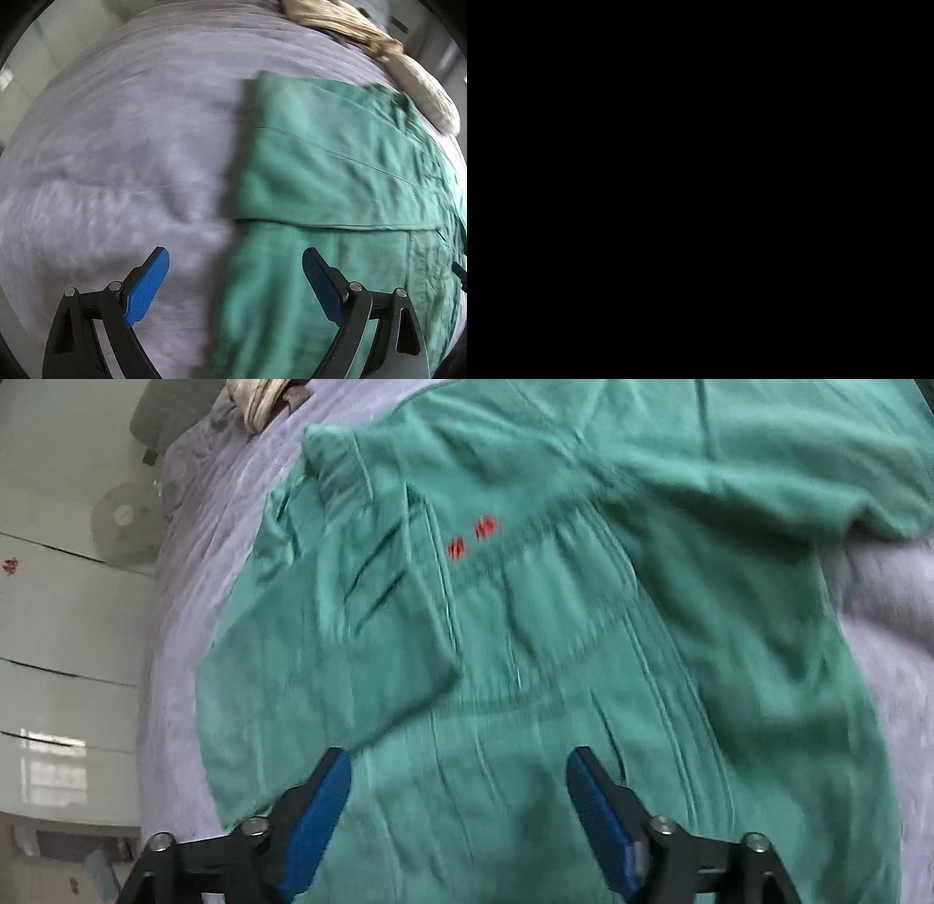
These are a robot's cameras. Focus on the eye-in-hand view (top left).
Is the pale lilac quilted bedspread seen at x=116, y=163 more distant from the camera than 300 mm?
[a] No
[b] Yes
a
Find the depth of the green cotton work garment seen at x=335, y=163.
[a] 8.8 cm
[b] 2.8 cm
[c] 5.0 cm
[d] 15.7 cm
d
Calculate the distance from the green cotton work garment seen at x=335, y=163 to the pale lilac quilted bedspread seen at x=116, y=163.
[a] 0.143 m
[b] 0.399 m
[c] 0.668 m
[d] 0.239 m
d
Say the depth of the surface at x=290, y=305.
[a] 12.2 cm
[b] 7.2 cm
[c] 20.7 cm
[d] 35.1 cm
a
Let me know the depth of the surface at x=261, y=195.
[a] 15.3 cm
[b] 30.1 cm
a
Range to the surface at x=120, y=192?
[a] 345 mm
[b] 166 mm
b
